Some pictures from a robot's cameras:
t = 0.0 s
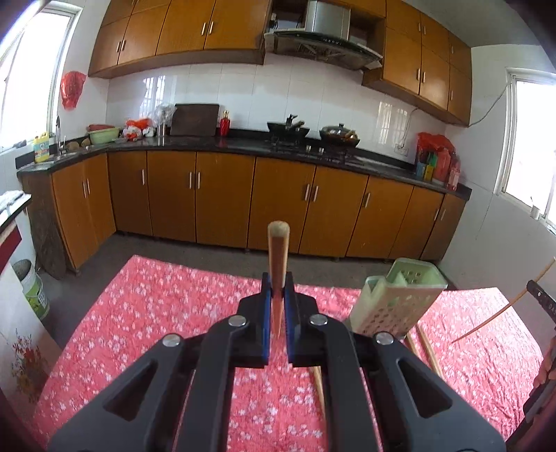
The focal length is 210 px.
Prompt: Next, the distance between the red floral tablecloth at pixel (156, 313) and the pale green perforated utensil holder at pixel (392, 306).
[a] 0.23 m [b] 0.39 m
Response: [b]

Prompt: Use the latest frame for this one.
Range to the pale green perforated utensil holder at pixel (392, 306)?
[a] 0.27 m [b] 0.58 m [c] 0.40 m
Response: [a]

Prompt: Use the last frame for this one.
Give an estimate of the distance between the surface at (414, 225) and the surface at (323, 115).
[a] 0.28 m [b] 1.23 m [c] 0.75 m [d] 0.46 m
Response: [b]

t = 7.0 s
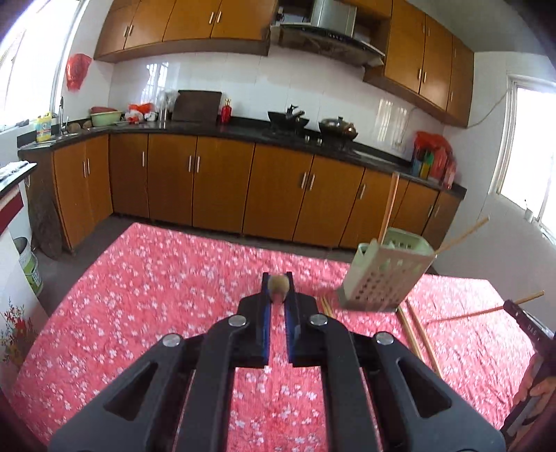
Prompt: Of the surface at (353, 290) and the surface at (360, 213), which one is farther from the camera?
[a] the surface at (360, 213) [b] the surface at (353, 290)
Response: [a]

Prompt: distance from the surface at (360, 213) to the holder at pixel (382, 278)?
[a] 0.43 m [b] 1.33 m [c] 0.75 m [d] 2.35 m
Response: [b]

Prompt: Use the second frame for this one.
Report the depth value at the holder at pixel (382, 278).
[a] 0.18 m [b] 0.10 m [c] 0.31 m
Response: [c]

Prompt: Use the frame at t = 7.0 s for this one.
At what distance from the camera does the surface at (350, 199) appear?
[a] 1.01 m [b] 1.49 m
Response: [b]

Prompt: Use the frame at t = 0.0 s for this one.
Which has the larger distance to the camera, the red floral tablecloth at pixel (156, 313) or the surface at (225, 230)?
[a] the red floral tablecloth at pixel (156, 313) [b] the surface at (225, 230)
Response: [b]

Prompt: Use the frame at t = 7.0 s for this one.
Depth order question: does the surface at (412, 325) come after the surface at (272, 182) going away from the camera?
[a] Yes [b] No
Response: [b]

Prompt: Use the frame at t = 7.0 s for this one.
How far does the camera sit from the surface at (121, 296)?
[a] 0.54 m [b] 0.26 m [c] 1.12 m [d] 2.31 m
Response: [b]

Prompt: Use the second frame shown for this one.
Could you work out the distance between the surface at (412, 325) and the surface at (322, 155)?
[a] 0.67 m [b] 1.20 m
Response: [b]

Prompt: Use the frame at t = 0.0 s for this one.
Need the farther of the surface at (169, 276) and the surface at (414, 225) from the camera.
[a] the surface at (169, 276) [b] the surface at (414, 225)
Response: [b]

